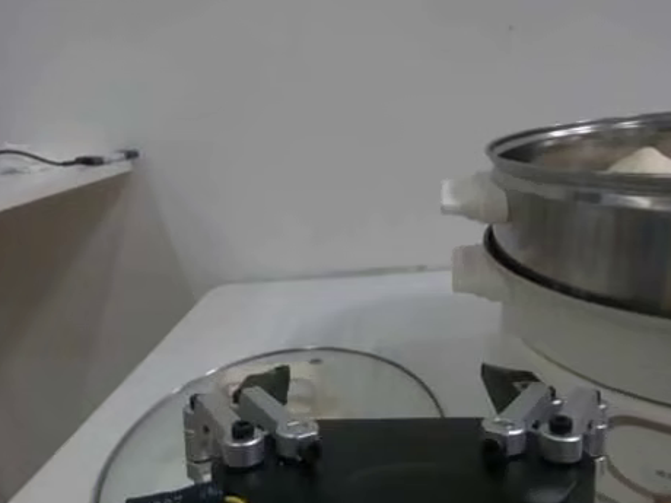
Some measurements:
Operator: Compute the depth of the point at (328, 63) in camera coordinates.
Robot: Depth: 25.5 in.
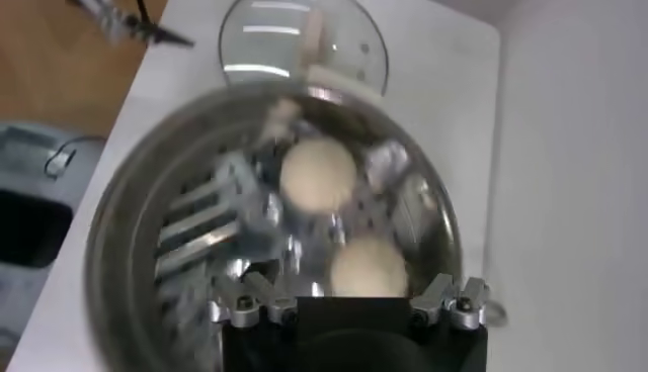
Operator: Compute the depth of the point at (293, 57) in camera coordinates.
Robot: Depth: 21.3 in.
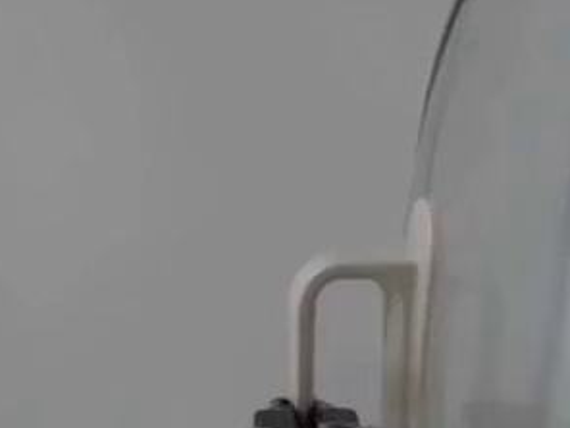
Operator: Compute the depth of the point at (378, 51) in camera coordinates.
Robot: Depth: 22.0 in.
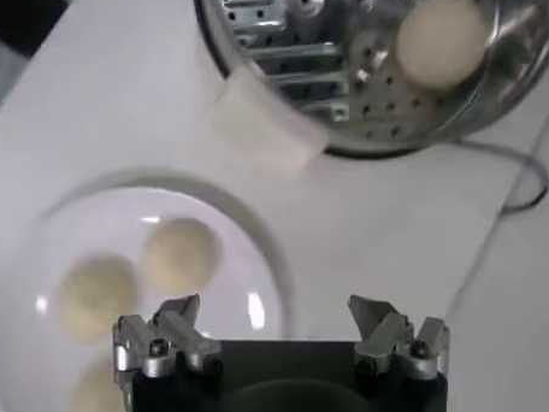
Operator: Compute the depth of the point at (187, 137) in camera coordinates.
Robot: Depth: 17.8 in.
